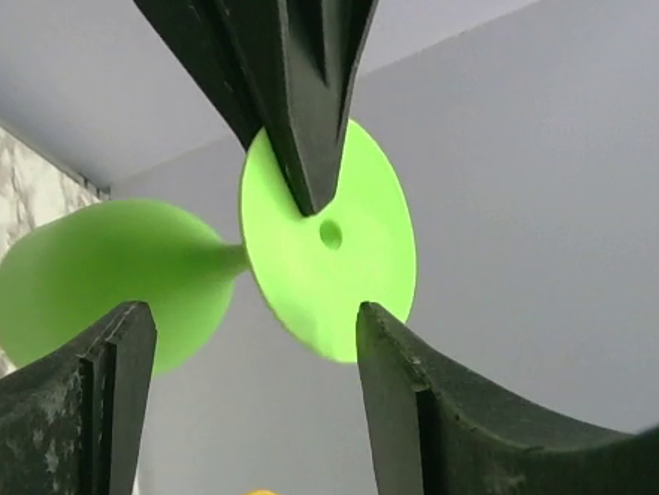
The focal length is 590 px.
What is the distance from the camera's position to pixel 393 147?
30.73 inches

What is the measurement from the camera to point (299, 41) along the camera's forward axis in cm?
15.3

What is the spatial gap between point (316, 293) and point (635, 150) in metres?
0.641

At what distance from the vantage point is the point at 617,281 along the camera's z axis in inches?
25.12

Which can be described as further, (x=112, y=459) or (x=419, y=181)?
(x=419, y=181)

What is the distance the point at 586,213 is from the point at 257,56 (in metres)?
0.611

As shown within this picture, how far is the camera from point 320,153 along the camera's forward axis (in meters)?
0.160

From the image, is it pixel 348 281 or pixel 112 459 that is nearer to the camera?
pixel 112 459

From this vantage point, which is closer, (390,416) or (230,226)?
(390,416)

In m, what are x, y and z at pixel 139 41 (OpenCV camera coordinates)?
(-0.226, -0.246, 0.677)

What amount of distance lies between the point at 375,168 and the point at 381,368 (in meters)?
0.090

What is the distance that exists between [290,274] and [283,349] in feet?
1.927

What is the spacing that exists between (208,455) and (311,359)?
0.173 meters

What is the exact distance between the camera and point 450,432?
0.238 feet

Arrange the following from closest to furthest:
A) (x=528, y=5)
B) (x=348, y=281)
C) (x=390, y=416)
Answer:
(x=390, y=416), (x=348, y=281), (x=528, y=5)

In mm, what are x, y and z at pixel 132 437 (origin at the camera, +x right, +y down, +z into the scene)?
(-42, 41, 122)

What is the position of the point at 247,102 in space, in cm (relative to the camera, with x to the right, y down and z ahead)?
(-2.2, -3.9, 15.5)

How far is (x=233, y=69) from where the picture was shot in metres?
0.152

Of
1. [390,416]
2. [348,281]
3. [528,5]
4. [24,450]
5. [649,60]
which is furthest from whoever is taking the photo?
[528,5]

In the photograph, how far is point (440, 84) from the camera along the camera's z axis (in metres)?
0.794

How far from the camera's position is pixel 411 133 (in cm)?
77.9

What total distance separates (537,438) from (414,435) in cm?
2.3

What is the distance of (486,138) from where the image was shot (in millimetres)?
744
